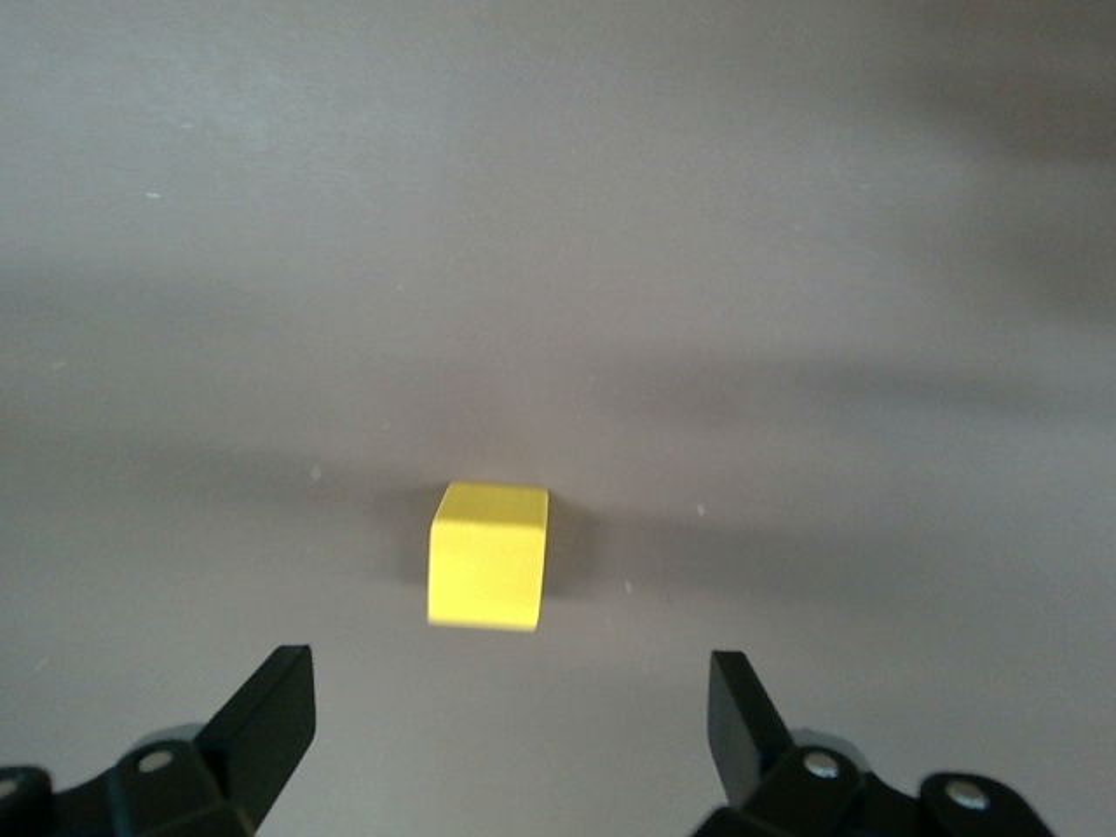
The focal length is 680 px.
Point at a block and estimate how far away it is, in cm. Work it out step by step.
Position in the image: (490, 555)
Opposite edges: (481, 629), (493, 484)
Size in pixels = sqrt((493 - 481)^2 + (629 - 484)^2) = 145 px
Real size ≈ 6.8 cm
Distance = focal length * real size / size in pixels = 680 * 6.8 / 145 = 31.9 cm
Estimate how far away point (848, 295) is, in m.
0.31
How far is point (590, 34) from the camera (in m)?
0.28
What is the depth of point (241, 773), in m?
0.12
